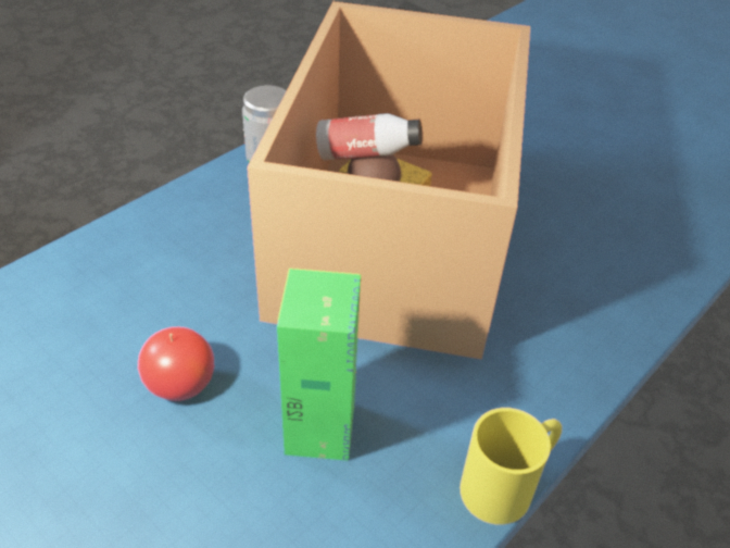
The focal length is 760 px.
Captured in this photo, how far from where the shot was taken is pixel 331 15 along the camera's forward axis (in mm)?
979

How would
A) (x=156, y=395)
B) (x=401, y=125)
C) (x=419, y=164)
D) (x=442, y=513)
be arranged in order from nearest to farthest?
(x=442, y=513) < (x=156, y=395) < (x=401, y=125) < (x=419, y=164)

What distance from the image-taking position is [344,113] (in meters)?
1.108

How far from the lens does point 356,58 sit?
1044 millimetres

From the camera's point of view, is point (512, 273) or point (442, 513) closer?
point (442, 513)

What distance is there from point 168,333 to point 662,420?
119.5cm

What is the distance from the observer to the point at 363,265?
798 mm

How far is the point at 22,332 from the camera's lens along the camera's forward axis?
86.3cm

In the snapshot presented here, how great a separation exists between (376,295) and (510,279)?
0.712ft

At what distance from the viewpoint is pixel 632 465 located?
1.522 m

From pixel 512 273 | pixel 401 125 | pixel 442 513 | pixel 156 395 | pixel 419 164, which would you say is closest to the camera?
pixel 442 513

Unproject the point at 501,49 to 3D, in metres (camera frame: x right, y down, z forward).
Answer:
(0.178, -0.294, 0.996)

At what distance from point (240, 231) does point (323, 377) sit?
15.17 inches

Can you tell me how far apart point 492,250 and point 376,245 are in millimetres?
117

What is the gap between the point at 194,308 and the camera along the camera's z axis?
0.900 meters

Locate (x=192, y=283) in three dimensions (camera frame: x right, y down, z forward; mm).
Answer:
(-210, 11, 930)

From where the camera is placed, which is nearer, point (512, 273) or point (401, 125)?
point (401, 125)

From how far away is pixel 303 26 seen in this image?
2825 mm

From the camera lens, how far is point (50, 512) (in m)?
0.707

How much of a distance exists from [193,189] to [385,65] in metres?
0.315

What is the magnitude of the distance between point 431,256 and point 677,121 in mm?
688

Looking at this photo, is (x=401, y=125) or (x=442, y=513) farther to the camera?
(x=401, y=125)

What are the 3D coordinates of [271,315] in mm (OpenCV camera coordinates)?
(-109, 48, 880)
